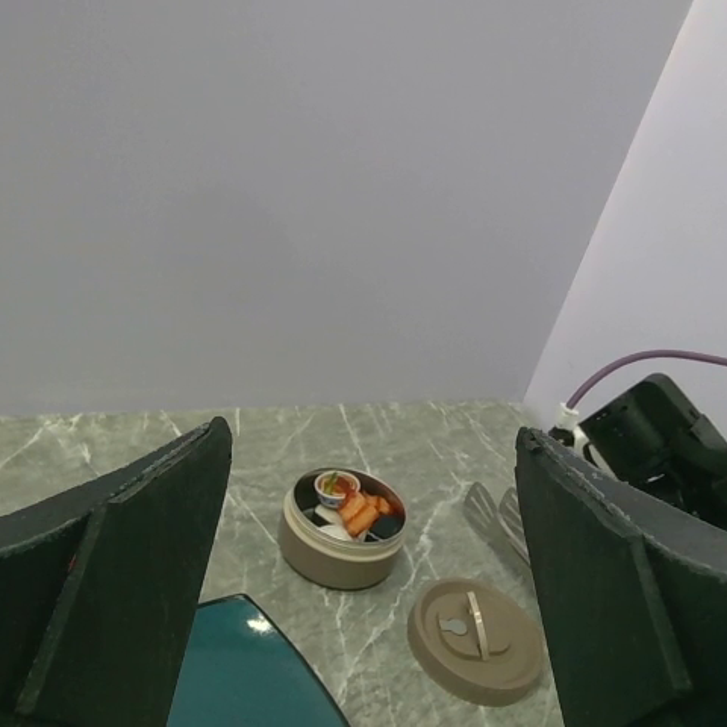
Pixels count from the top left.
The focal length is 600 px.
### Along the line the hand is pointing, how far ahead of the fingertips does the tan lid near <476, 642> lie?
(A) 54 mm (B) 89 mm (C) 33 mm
A

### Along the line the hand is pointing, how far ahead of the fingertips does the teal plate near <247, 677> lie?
9 mm

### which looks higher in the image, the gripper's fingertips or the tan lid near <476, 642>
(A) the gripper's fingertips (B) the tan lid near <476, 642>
A

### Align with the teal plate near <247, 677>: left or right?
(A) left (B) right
A

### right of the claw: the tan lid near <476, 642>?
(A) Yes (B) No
A

